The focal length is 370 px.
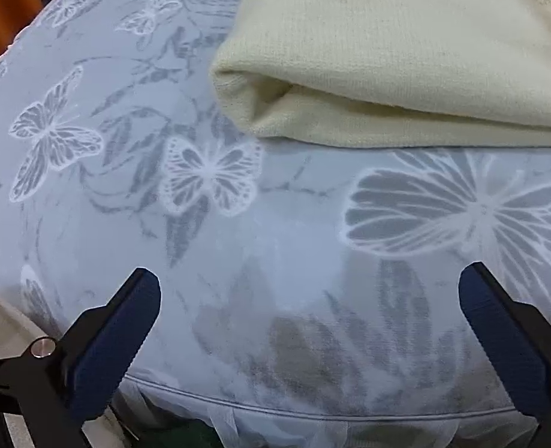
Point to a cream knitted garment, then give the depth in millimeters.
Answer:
(416, 35), 154 millimeters

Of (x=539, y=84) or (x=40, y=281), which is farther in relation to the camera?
(x=40, y=281)

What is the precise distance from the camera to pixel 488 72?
151mm

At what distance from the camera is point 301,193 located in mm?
201

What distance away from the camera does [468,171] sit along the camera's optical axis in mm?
187

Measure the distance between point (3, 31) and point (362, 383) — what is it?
1.320 m

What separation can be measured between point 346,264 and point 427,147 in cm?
8.5

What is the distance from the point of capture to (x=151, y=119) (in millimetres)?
247

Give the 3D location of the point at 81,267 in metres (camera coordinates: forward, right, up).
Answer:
(0.205, -0.119, -0.031)

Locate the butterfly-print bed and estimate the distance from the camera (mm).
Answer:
(248, 226), 198 mm

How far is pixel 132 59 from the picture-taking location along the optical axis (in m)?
0.286

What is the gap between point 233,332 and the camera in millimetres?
177

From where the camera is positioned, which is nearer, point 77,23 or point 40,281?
point 40,281

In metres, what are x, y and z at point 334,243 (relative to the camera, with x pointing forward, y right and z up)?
(0.185, 0.030, -0.010)

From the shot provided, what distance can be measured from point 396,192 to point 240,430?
6.14 inches

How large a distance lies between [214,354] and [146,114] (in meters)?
0.173

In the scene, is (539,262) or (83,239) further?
(83,239)

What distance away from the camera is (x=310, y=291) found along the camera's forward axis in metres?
0.177

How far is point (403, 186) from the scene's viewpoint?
0.626ft
